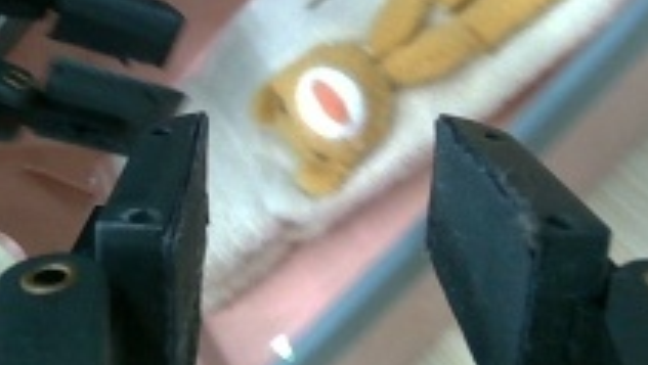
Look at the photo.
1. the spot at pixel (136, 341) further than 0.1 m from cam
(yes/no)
No
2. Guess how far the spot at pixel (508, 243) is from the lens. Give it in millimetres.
About 79 mm.
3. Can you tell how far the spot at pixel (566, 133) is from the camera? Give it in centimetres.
Roughly 15.3 cm.
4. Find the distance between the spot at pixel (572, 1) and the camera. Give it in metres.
Somewhere near 0.216 m.
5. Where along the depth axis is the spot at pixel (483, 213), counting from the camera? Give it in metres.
0.086 m or so.
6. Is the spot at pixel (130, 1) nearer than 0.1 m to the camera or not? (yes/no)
No
